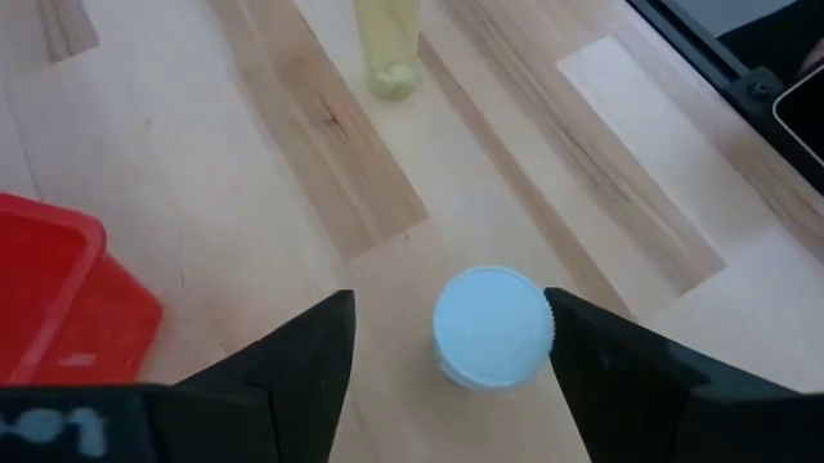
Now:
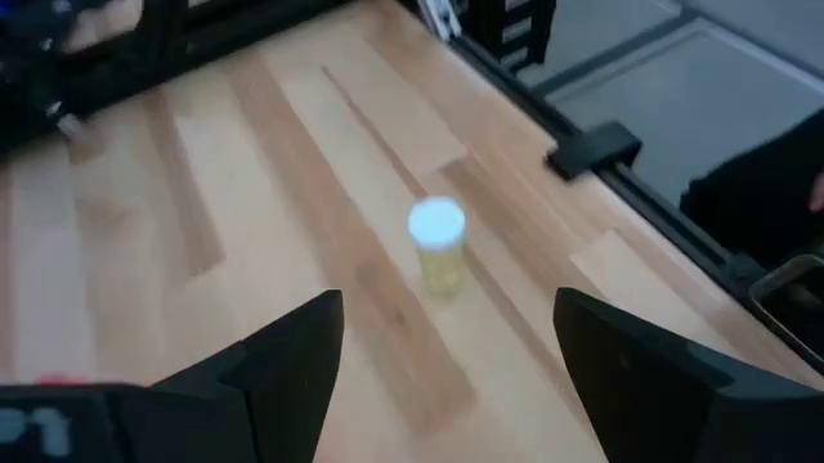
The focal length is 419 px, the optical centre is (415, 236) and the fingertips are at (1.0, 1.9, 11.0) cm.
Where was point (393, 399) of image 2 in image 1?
[317, 212]
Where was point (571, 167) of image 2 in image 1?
out of view
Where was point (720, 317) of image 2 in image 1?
[727, 140]
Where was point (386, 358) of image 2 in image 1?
[312, 165]
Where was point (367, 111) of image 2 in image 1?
out of view
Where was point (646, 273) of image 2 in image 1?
[648, 87]
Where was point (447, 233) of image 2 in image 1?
out of view
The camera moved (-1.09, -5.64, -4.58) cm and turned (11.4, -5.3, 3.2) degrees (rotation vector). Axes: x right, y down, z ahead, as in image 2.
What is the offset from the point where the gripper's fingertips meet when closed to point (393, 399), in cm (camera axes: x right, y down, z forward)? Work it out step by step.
Match in image 1: (317, 212)
Lens distortion: small
Without the rotation = (317, 212) rotated by (-11.4, 5.3, -3.2) degrees = (358, 300)
Disparity in y = 300 − 399 = -99 px
Pixels from centre = 300 − 236 = 64 px
Depth = (focal length × move down − pixels from centre × move ahead) / disparity = (419 × (-5.64) − 64 × (-4.58)) / (-99) = (-2363.16 − (-293.12)) / (-99) = -2070.04 / (-99) = 20.9 cm
Right of the camera = (x − centre x) × depth / focal length = (393 − 415) × 20.9 / 419 = -1.1 cm
Down from the camera = (y − centre y) × depth / focal length = (399 − 236) × 20.9 / 419 = 8.1 cm
Offset = (right, down, depth) − fingertips = (-1.1, 8.1, 20.9) − (1.0, 1.9, 11.0) = (-2.1, 6.2, 9.9) cm
Between the fingers? no
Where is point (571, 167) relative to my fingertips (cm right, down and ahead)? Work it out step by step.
Match in image 1: out of view, so can't triangulate
Depth by eye ≈ 26.5 cm
Right of the camera = (x − centre x) × depth / focal length = (571 − 415) × 26.5 / 419 = 9.9 cm
Down from the camera = (y − centre y) × depth / focal length = (167 − 236) × 26.5 / 419 = -4.4 cm
Offset = (right, down, depth) − fingertips = (9.9, -4.4, 26.5) − (1.0, 1.9, 11.0) = (8.9, -6.3, 15.5) cm
Between the fingers? no
